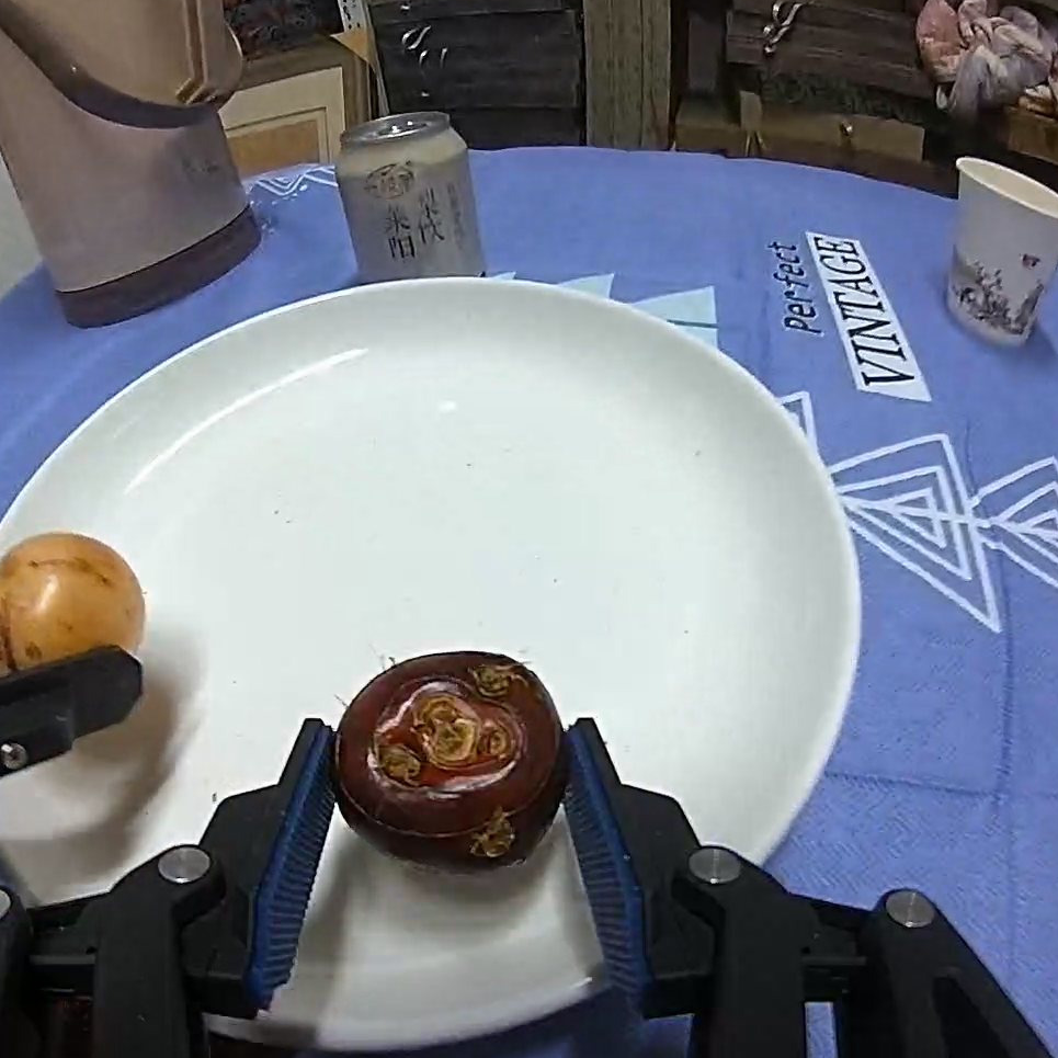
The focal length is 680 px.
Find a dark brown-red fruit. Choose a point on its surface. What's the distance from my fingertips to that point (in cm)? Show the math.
Where the fingertips would meet: at (451, 757), depth ≈ 12.9 cm
Dark brown-red fruit: at (446, 752), depth ≈ 10.7 cm
Ahead = object depth − fingertip depth = 10.7 − 12.9 = -2.2 cm
Right of the fingertips ≈ -0.1 cm
Down from the fingertips ≈ -0.7 cm
Straight-line distance = √(ahead² + right² + down²) = √((-2.2)² + (-0.1)² + (-0.7)²) = 2.3 cm
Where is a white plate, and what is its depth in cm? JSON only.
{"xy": [361, 480], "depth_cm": 22.6}
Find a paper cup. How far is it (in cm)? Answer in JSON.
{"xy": [989, 287], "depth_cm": 22.8}
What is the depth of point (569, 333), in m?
0.23
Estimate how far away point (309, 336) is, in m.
0.25
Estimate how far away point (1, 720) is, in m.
0.10
